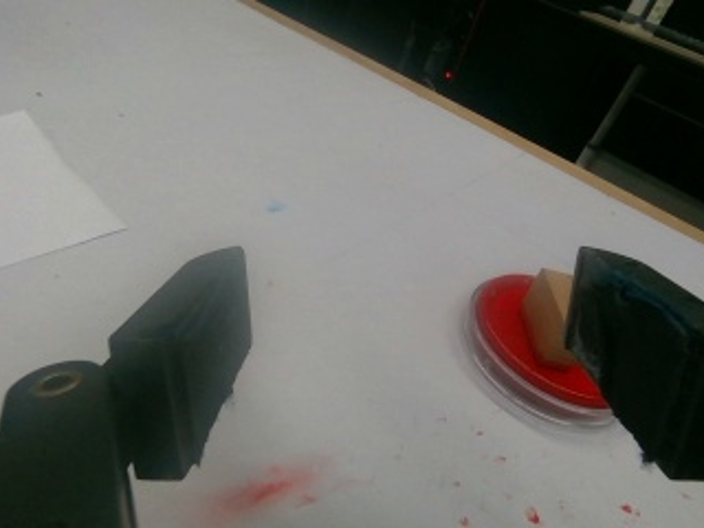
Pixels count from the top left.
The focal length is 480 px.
The spot at pixel [513, 31] appears at a camera distance of 1614 mm.
The spot at pixel [192, 150] appears at a camera distance of 278 mm.
Looking through the camera, the wooden stamp block at [546, 315] is about 187 mm away.
Seen from the camera, the red ink dish at [504, 335] lies at a depth of 194 mm.
